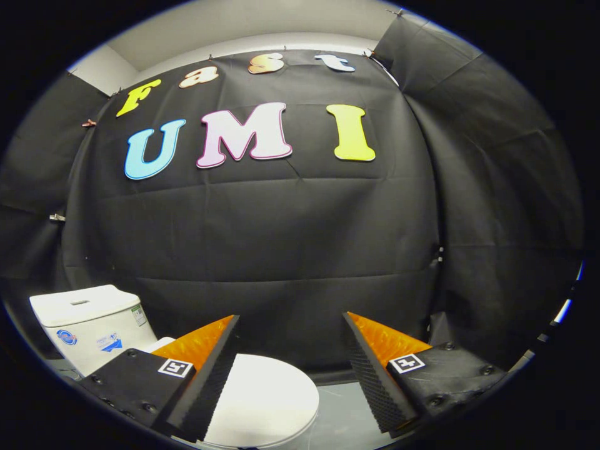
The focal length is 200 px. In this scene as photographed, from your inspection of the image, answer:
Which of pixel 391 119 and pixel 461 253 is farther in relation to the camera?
pixel 391 119

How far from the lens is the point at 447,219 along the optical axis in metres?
0.667

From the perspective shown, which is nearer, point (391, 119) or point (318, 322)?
point (318, 322)

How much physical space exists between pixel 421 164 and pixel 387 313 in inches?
28.00

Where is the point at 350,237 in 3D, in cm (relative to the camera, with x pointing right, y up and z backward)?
(17.2, -4.9, -68.5)

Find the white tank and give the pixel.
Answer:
(89, 322)

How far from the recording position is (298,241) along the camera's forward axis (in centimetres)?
67.5

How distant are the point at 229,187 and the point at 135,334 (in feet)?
2.044

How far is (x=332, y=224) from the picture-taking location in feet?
2.250

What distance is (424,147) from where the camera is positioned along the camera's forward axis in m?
0.739

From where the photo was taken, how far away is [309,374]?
2.056 ft

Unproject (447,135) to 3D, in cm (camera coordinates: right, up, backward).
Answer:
(62.5, 43.9, -61.1)

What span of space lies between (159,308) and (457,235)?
1.216 metres

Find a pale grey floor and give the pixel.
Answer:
(339,415)

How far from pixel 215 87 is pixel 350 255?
1064 millimetres

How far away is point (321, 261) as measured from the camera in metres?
0.674

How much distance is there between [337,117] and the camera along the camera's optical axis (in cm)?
72.6

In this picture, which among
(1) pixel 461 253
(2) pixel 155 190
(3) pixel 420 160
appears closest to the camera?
(1) pixel 461 253

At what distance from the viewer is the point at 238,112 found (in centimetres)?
70.7
